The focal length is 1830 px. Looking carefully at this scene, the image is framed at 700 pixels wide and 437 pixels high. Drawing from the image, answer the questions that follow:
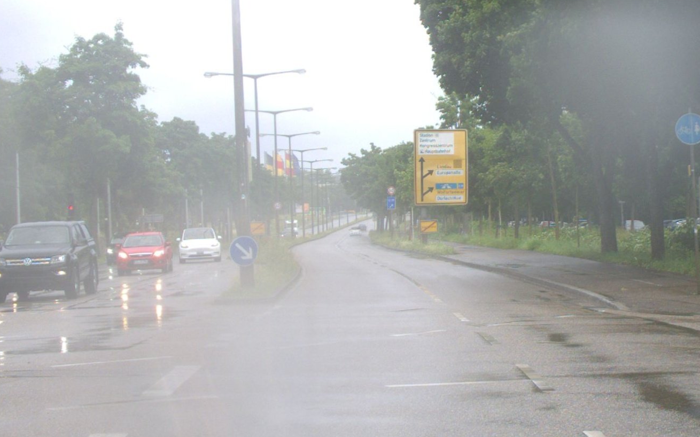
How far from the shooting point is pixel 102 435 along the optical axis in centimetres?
1284

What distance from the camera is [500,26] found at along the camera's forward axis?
53190 mm

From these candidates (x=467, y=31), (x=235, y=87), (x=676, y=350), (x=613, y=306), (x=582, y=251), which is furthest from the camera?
(x=582, y=251)

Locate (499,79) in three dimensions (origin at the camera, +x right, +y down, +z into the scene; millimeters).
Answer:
(5220, -4836, 64000)

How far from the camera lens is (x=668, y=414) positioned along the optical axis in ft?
44.2

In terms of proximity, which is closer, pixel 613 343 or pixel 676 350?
pixel 676 350

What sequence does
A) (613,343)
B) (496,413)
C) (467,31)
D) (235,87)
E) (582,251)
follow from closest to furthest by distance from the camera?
(496,413)
(613,343)
(235,87)
(467,31)
(582,251)

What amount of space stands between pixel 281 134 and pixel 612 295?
7.27 metres

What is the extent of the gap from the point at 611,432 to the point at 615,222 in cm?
5149

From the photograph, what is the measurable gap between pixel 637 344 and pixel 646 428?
8.04 meters

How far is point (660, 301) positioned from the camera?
33714 mm

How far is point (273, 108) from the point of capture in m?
36.3

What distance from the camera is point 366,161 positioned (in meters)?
36.4

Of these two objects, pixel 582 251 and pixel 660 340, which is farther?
pixel 582 251

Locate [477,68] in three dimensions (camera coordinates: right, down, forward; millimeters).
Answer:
(4324, -5070, 62187)

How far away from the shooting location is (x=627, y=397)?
15083mm

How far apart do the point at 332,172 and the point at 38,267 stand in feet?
27.5

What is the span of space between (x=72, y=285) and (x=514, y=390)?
89.0 ft

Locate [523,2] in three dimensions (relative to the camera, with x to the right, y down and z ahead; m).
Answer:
(5.01, -6.21, 52.92)

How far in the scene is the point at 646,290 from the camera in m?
37.1

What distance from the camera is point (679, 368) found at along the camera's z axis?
17715 millimetres

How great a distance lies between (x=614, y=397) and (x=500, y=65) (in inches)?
1766

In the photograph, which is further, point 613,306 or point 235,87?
point 235,87
